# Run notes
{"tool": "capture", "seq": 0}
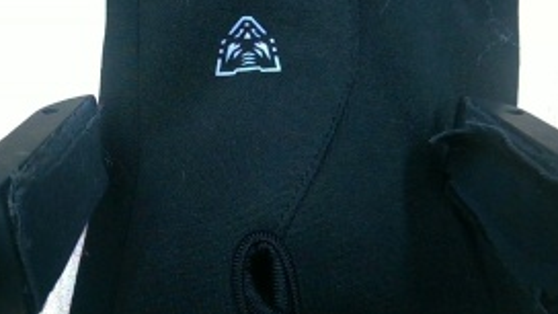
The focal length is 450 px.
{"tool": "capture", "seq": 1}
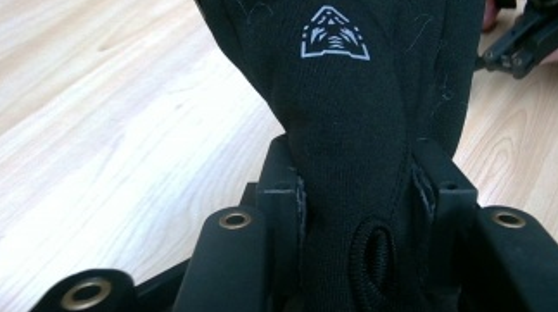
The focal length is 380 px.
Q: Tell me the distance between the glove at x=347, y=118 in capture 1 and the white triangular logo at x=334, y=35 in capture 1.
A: 2.3 cm
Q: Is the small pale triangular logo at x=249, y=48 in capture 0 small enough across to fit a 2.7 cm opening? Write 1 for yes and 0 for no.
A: 1
